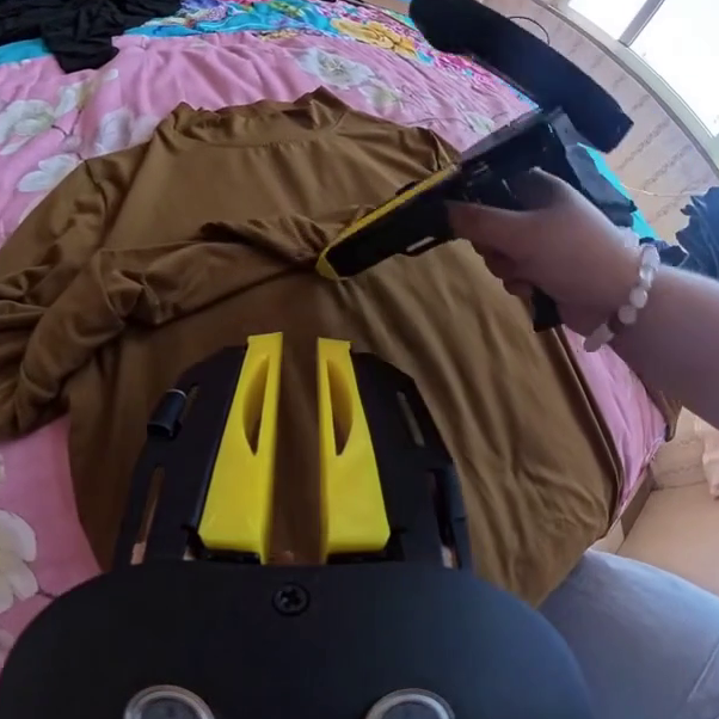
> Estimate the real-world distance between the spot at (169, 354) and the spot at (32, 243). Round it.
15 centimetres
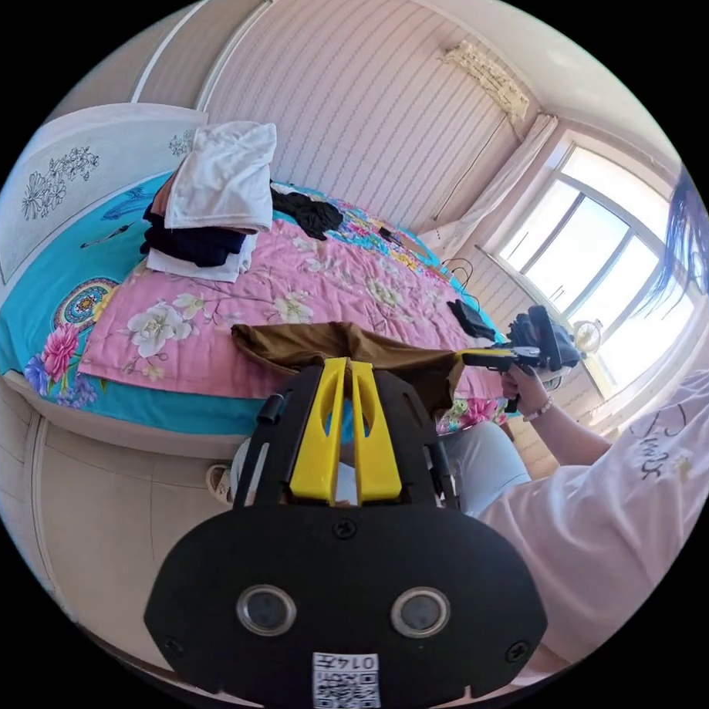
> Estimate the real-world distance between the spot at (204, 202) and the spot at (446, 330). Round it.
90 centimetres
